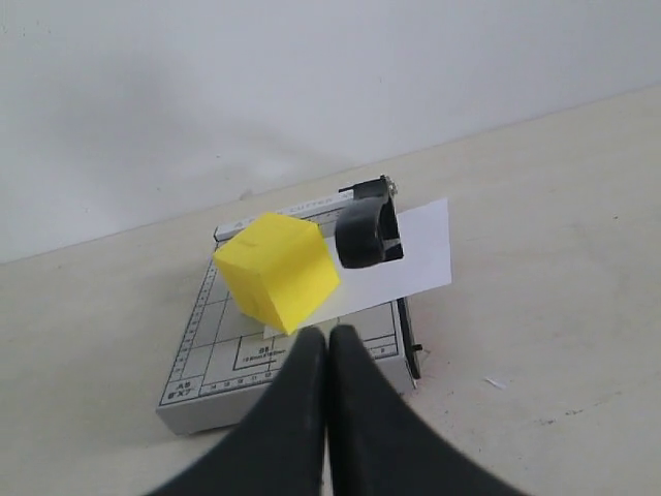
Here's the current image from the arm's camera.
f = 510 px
What's the camera depth reading for the surface at (30,160)? Its depth is about 0.662 m.
Estimate the distance between the camera and the surface at (524,33). That's 0.553 m.
From the camera, how far is the surface at (105,433)? 0.412 m or so.
Can you tell how far the surface at (89,475) is from the camera? About 0.381 m from the camera.
Next, the distance between the surface at (262,249) and the surface at (524,33). I'd say 0.389 m.
Is it the surface at (54,281) or the surface at (359,291) that's closer to the camera? The surface at (359,291), it seems.
Estimate the real-world distance between the surface at (105,433) and the surface at (54,281). I get 0.336 m.
